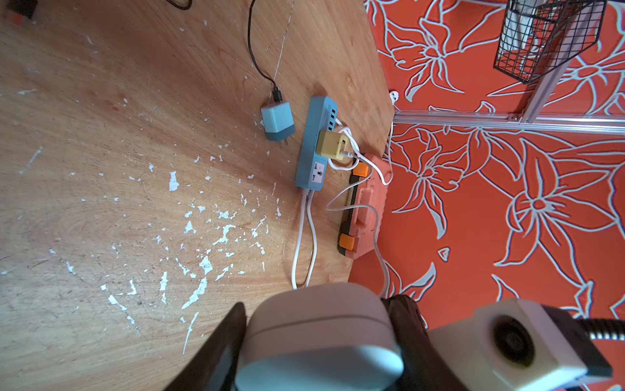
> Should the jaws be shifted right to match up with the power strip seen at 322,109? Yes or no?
yes
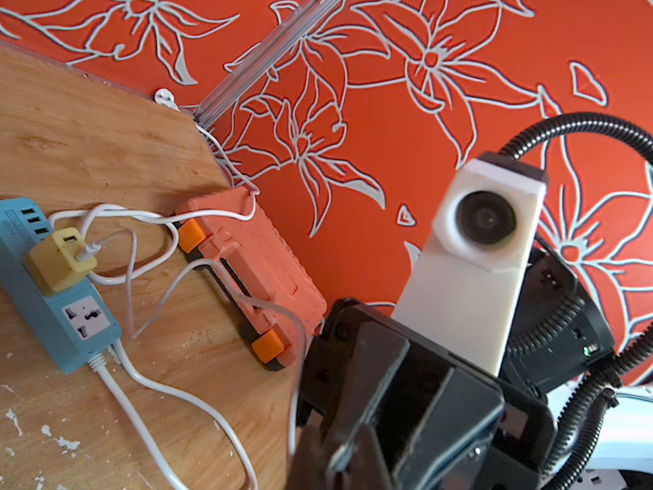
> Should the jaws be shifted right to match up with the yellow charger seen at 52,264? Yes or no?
no
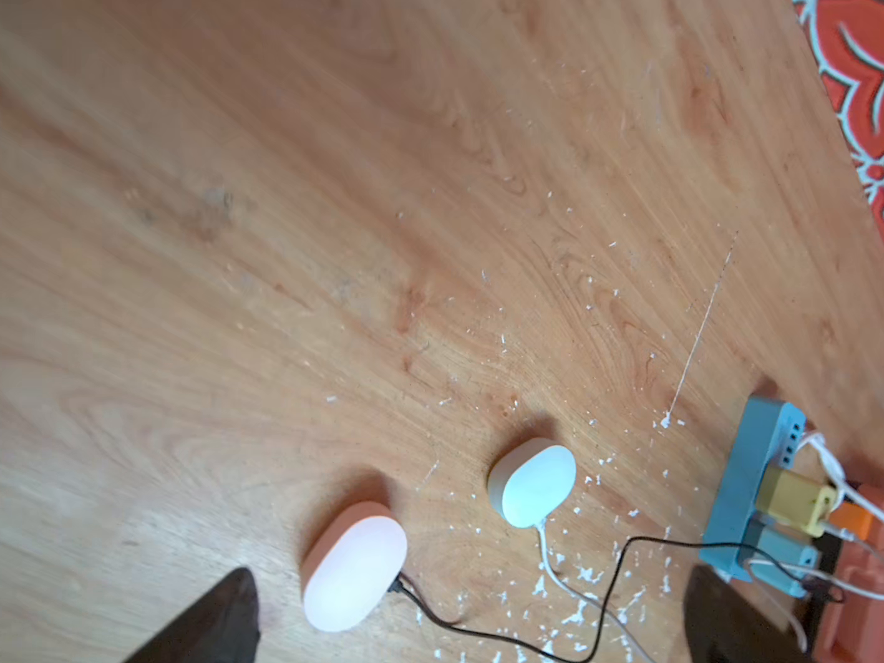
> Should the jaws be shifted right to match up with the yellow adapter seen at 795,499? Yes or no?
yes
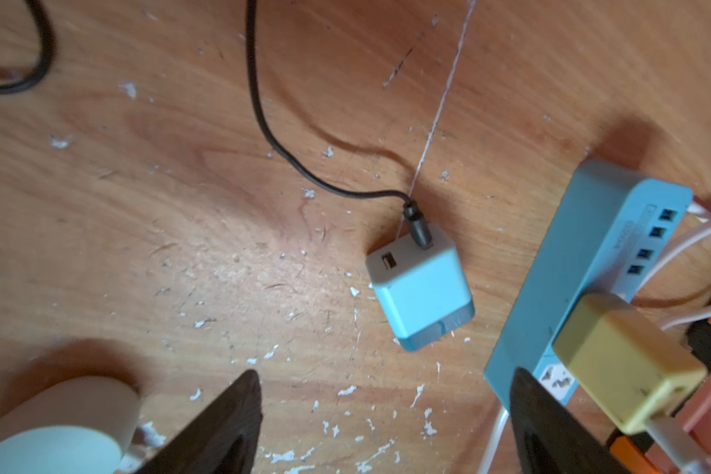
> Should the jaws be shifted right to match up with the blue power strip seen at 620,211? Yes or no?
yes
